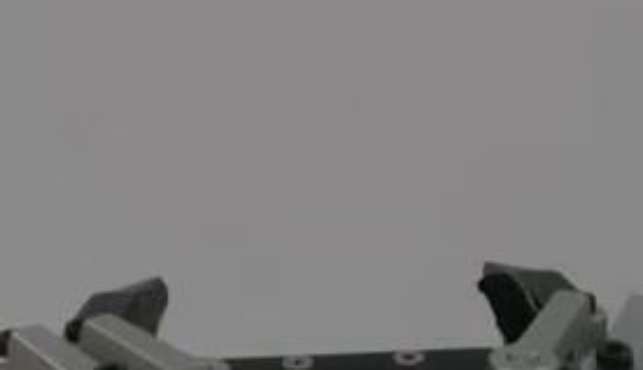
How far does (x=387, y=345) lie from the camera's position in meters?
0.487

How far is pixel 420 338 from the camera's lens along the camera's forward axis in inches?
19.03

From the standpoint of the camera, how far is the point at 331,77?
45.3 centimetres

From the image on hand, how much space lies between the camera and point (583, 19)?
0.430 meters

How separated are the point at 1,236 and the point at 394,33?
0.934ft

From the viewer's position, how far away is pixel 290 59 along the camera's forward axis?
1.488 feet

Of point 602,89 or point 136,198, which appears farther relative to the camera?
point 136,198

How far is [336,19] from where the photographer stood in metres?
0.446

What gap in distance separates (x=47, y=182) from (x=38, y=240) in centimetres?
4.0

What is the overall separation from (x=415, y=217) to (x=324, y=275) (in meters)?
0.066

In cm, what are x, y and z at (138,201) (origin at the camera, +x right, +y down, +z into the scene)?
(-11.5, 1.0, 48.4)

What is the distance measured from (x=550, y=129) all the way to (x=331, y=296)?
164mm

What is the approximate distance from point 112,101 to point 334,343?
20.3cm

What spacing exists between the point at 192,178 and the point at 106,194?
0.058 m

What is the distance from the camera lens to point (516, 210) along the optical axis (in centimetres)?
45.8

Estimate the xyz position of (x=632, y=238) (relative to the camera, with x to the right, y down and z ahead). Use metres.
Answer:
(0.177, 0.030, 0.454)

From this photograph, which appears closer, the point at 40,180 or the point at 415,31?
the point at 415,31

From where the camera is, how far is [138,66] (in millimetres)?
465

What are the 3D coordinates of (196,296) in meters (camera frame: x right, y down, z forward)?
(-0.079, 0.069, 0.494)

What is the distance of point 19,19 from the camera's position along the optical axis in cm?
46.8
